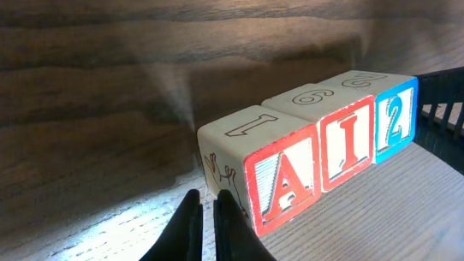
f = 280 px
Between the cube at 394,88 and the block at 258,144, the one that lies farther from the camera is the cube.
